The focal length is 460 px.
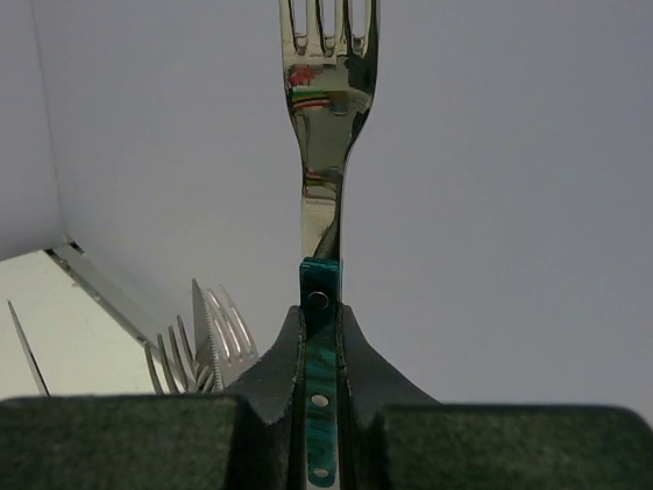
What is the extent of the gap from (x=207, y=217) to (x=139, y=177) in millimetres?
109

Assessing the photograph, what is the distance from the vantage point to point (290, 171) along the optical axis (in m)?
0.315

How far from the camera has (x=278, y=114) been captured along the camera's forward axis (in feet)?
1.006

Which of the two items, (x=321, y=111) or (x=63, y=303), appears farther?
(x=63, y=303)

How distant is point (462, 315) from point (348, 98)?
0.584 ft

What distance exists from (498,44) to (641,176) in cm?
8.3

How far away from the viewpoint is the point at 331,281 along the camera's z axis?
0.125 m

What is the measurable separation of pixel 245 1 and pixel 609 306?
27.6cm

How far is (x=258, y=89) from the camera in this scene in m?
0.312

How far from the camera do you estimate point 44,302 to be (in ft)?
1.561

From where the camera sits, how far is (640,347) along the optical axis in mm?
201

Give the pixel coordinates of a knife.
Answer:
(205, 335)

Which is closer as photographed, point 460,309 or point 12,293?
point 460,309

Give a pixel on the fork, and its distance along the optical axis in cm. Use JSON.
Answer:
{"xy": [326, 106], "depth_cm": 11.4}

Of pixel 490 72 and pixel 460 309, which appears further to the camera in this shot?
pixel 460 309

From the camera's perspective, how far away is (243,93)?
323 mm

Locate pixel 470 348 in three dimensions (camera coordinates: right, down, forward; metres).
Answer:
(0.082, 0.059, 0.259)

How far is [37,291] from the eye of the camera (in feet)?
1.597

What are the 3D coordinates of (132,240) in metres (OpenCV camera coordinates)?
(-0.209, -0.005, 0.492)
